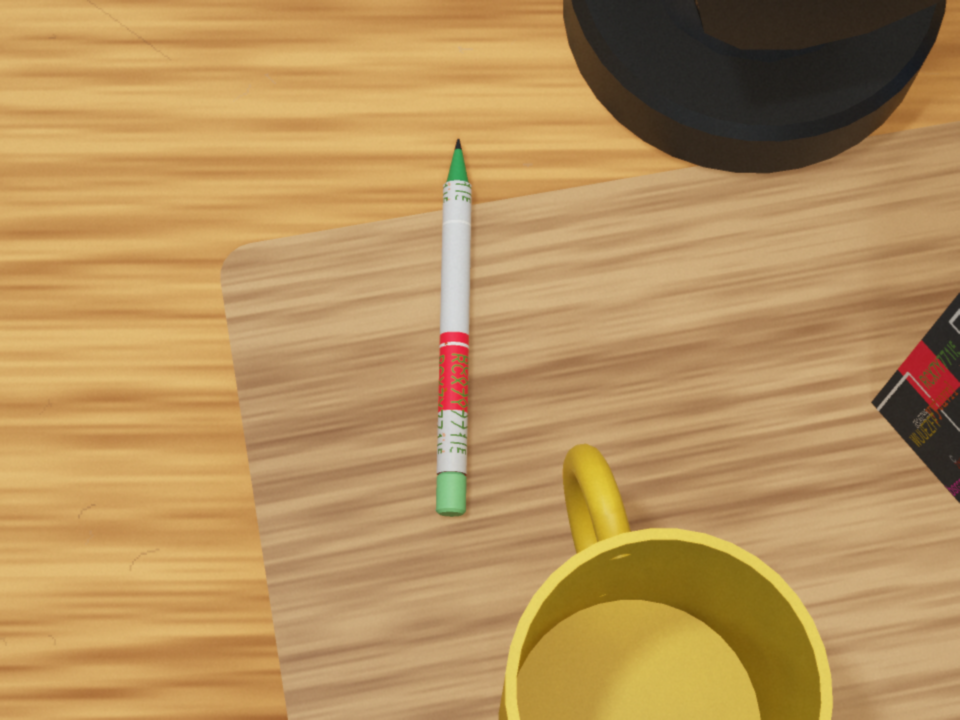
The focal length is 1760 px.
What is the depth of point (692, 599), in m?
0.55
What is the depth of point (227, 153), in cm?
62.3
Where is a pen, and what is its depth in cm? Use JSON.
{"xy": [454, 340], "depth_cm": 59.0}
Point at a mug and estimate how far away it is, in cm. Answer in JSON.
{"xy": [659, 625], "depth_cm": 56.8}
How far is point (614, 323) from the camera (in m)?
0.60
